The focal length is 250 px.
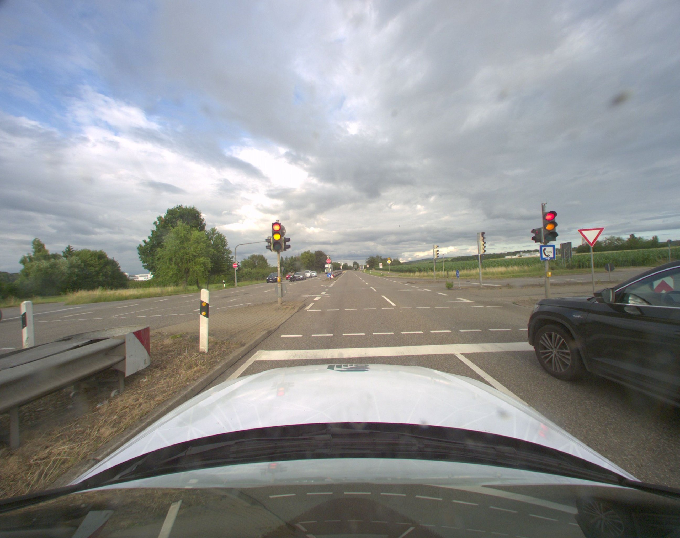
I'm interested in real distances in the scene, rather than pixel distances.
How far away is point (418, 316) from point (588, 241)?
791 cm

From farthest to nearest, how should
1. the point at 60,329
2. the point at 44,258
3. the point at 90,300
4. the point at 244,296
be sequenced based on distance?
the point at 44,258 → the point at 90,300 → the point at 244,296 → the point at 60,329

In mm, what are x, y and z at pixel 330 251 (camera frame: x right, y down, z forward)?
(-1894, -2137, 35033)

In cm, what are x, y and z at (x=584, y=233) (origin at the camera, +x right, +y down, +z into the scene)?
(959, -135, 1018)

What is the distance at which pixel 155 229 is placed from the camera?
118 feet

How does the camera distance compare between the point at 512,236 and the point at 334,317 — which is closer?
the point at 334,317

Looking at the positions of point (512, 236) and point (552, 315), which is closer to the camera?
point (552, 315)

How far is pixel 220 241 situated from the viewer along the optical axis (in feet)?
127

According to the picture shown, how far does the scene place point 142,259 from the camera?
33.4m

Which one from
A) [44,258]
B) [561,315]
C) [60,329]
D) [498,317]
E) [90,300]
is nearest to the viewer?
[561,315]

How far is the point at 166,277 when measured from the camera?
30970 mm

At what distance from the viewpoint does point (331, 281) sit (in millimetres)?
31844

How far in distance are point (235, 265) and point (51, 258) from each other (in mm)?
73627

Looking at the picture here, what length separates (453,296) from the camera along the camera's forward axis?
1367 centimetres

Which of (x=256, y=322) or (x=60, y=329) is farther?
(x=60, y=329)

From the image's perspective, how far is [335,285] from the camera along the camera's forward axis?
24835 millimetres

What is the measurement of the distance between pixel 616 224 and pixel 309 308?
1219 centimetres

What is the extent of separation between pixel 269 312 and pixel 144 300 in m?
18.1

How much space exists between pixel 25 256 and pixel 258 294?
284 ft

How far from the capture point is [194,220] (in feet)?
120

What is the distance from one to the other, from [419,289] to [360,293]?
195 inches

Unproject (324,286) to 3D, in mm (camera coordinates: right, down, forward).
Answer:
(-1782, 1731, 22850)

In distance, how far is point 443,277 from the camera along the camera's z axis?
32.7 meters
